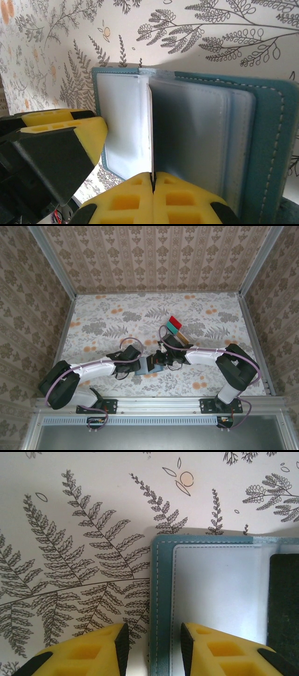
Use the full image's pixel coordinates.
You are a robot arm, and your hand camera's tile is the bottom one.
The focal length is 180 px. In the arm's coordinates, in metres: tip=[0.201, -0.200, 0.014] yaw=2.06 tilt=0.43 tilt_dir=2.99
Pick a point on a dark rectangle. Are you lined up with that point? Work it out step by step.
Dark rectangle: pixel (285, 601)
Where the gripper would land: (154, 630)
Error right in the picture ≈ 0.074 m
Error up in the picture ≈ 0.012 m
Picture right, in the arm's axes = (cos(yaw), sin(yaw)) = (cos(2.06), sin(2.06)) = (-0.470, 0.883)
Picture up, in the arm's axes = (-sin(yaw), cos(yaw)) = (-0.883, -0.470)
Move = error right · picture right + error up · picture up = 0.074 · (-0.470, 0.883) + 0.012 · (-0.883, -0.470) = (-0.045, 0.060) m
New position = tip + move = (0.201, -0.200) + (-0.045, 0.060) = (0.156, -0.140) m
Distance to move = √((-0.045)² + 0.060²) = 0.075 m
Lined up (within 0.02 m)? 0.075 ≥ 0.02, so no
